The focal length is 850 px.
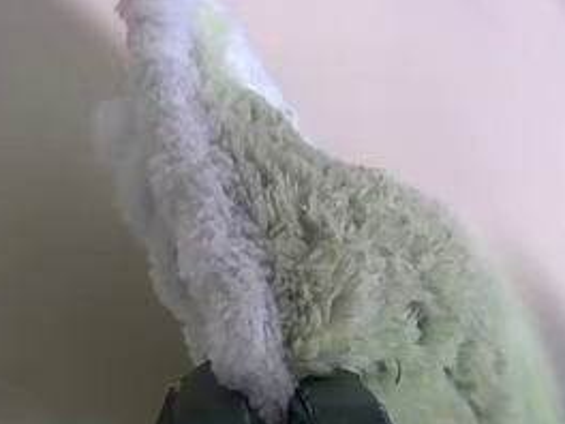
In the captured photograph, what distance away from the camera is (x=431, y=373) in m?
0.110

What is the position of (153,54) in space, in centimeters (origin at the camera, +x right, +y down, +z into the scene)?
(-1.6, -1.9, 10.4)

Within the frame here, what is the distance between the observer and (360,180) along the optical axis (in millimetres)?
105

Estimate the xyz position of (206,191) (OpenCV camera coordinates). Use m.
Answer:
(-0.008, -0.002, 0.091)

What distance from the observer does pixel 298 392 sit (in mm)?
80

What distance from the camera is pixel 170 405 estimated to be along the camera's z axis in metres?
0.077

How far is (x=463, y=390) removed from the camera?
11.4 cm

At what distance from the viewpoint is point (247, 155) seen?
9.7cm

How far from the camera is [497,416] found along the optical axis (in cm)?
12.0

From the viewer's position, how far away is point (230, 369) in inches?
3.15

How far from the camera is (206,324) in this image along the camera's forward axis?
3.30 inches
